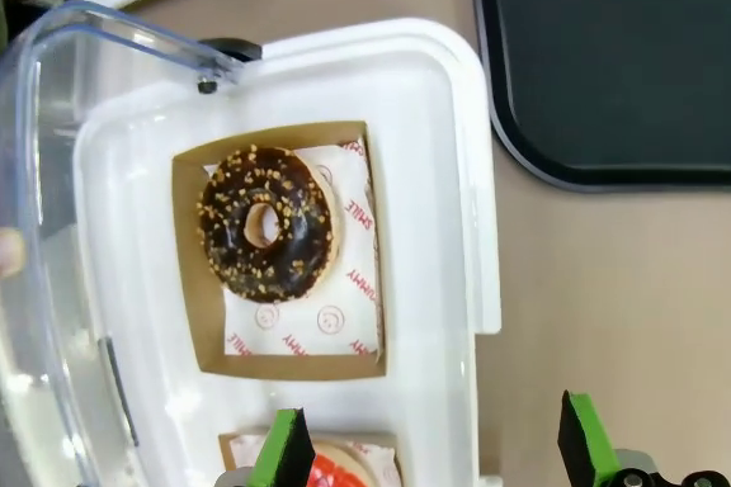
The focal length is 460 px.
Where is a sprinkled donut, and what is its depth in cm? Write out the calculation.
Position in the image: (273, 261)
Endpoints: (249, 148), (286, 300)
Span in the image = √((286 − 249)² + (300 − 148)²) = 156 px
Actual span ≈ 9.2 cm
Depth = focal length × actual span / span in the image = 460 × 9.2 / 156 = 27.1 cm
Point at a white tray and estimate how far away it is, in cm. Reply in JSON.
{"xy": [402, 76], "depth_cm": 26.1}
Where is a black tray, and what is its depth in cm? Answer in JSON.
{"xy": [640, 76], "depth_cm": 23.9}
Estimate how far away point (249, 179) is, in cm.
25.1
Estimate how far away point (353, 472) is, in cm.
28.6
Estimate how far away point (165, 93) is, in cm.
27.3
